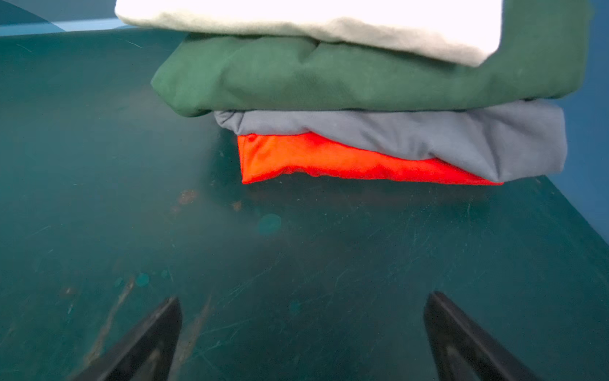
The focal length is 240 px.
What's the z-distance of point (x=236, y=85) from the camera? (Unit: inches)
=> 5.3 inches or so.
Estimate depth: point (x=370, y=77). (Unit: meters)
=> Depth: 0.126 meters.
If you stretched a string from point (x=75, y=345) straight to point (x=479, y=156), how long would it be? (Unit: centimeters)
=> About 25.4 centimeters apart.
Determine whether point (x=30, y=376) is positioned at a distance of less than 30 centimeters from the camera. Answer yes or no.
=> Yes
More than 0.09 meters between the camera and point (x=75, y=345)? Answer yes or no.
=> Yes
